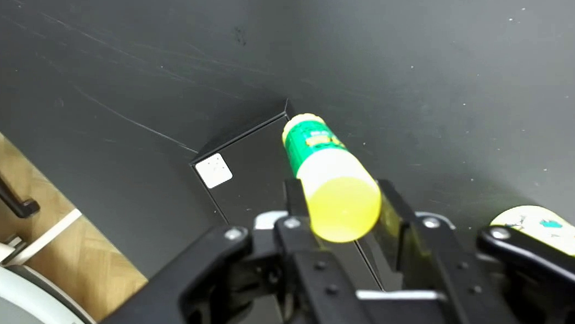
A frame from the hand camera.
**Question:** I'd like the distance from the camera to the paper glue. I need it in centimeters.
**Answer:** 17.7 cm

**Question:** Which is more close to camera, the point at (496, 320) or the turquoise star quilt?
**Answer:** I can't tell, because I don't see any turquoise star quilt.

